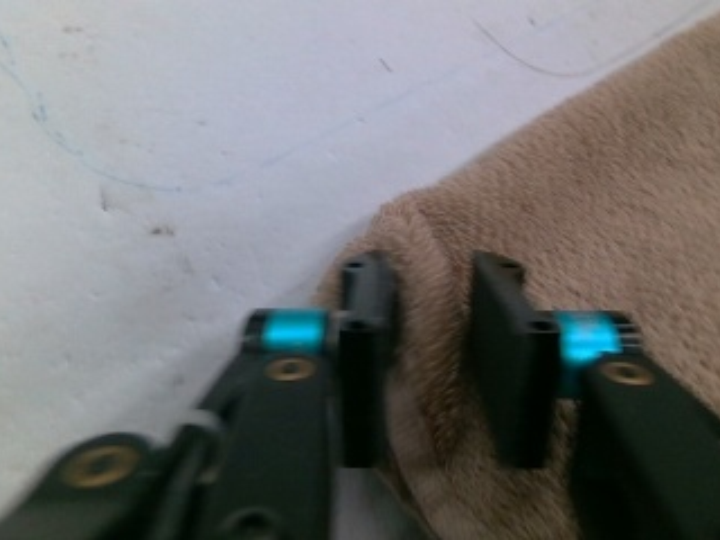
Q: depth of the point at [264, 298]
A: It's about 0.114 meters away.
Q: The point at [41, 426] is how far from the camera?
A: 0.096 meters from the camera.
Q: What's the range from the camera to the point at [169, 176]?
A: 0.122 meters or so.
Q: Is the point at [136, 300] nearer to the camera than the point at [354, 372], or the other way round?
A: The point at [354, 372], it seems.
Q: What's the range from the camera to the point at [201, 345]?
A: About 0.108 meters from the camera.
